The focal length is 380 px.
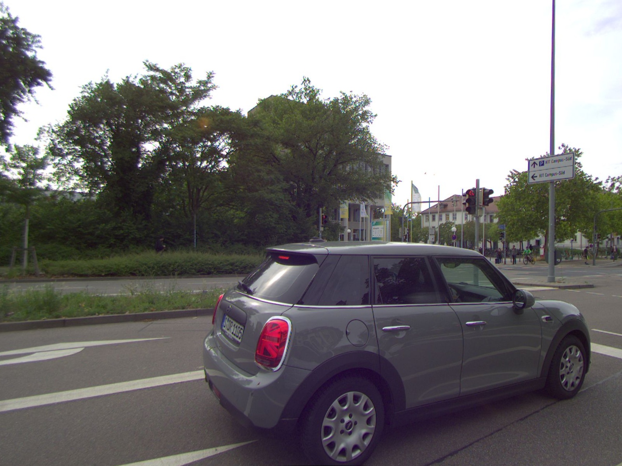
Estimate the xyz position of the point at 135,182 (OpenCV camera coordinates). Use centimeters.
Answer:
(-1021, -282, 2276)

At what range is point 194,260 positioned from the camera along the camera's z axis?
17.7 meters

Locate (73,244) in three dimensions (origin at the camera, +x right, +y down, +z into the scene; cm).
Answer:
(-1310, 63, 2171)

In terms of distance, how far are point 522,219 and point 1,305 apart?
4390cm

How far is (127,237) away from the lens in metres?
23.1

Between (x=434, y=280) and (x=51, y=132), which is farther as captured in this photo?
(x=51, y=132)

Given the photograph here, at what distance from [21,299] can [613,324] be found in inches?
403

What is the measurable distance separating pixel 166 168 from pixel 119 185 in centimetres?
328

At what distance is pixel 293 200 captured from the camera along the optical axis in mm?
34537

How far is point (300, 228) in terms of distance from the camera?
29.5 m

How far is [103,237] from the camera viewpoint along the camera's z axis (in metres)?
22.5

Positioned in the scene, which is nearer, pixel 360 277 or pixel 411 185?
pixel 360 277

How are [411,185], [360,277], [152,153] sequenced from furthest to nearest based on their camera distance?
[411,185] > [152,153] > [360,277]

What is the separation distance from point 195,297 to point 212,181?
52.8 ft

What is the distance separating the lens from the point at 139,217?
25629 mm

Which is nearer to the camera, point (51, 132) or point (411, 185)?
point (51, 132)

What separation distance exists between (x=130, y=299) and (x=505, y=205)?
4347cm

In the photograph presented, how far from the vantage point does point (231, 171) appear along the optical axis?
32222 mm

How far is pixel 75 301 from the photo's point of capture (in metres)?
7.41

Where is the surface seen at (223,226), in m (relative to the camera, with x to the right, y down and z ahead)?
(-5.90, -0.44, 26.20)

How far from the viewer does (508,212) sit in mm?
43941

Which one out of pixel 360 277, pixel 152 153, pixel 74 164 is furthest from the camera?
pixel 152 153

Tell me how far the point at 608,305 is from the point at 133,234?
898 inches
